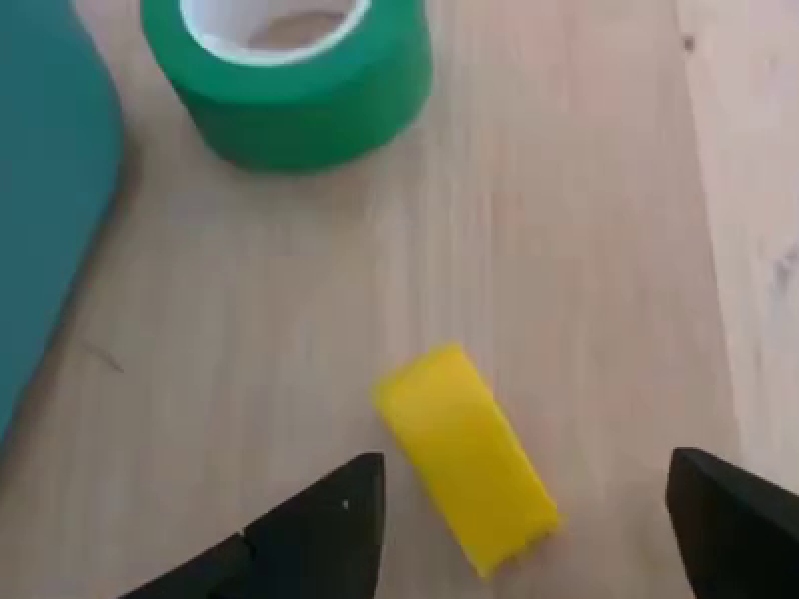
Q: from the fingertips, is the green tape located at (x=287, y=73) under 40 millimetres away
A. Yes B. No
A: B
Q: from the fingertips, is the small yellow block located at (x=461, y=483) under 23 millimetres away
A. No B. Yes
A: B
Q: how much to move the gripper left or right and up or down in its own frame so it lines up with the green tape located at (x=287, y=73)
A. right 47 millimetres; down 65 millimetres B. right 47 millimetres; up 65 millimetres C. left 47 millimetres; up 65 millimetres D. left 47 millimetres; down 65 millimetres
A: C
